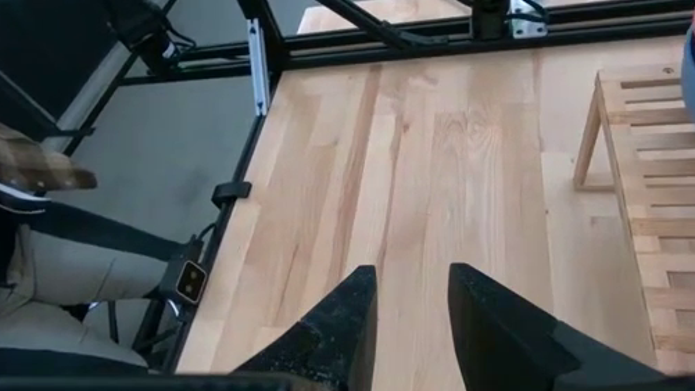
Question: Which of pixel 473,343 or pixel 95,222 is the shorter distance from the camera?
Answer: pixel 473,343

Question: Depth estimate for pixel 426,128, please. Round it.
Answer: 65 centimeters

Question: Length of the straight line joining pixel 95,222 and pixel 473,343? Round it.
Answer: 97 centimeters

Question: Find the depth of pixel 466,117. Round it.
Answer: 64 centimeters

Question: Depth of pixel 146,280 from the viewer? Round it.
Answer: 89 centimeters

